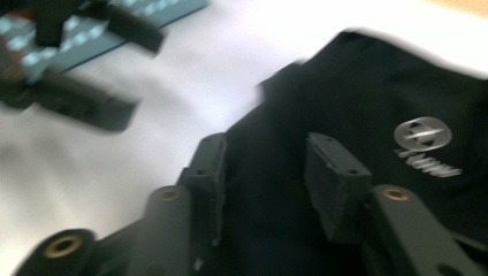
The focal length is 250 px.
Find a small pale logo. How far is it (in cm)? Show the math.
Location: (422, 138)
Edge pixels: (396, 141), (448, 127)
Span in pixels = √((448 - 396)² + (141 - 127)²) = 54 px
Real span ≈ 3.7 cm
Depth = focal length × real span / span in pixels = 250 × 3.7 / 54 = 17.1 cm
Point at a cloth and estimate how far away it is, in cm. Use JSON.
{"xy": [373, 104], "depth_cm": 18.6}
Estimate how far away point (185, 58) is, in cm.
24.7
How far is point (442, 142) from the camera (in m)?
0.161
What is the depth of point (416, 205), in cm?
6.2
